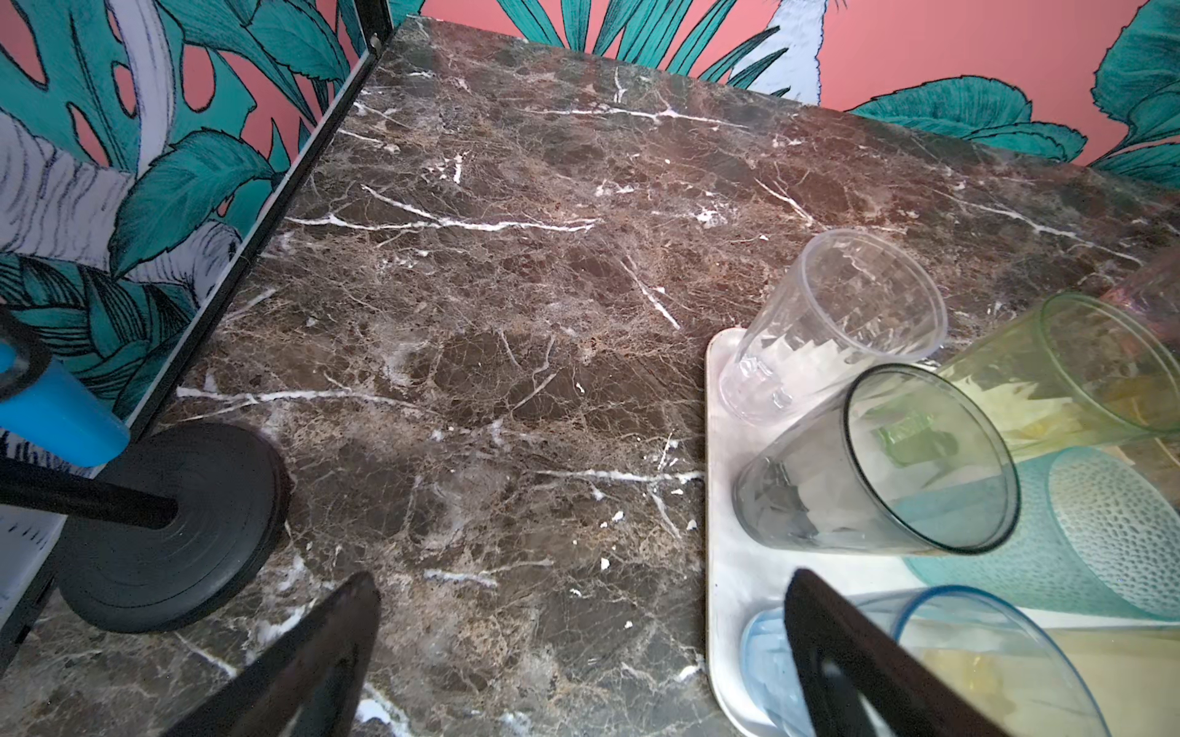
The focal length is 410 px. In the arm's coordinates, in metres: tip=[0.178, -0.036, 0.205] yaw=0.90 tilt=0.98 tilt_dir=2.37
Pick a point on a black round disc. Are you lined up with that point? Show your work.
Black round disc: at (141, 579)
Spot straight below the gripper: (532, 596)
Gap right in the picture ~ -0.220 m
Gap up in the picture ~ 0.008 m
Picture right, in the arm's axes = (cos(yaw), sin(yaw)) = (cos(0.90), sin(0.90)) = (0.622, 0.783)
Picture up, in the arm's axes = (-sin(yaw), cos(yaw)) = (-0.783, 0.622)
Move = gap right * picture right + gap up * picture up = -0.220 * (0.622, 0.783) + 0.008 * (-0.783, 0.622) = (-0.143, -0.167) m
Goal = tip + move = (0.178, -0.036) + (-0.143, -0.167) = (0.035, -0.203) m
Distance to move = sqrt((-0.143)**2 + (-0.167)**2) = 0.220 m
Lined up (within 0.02 m)? 0.220 >= 0.02, so no
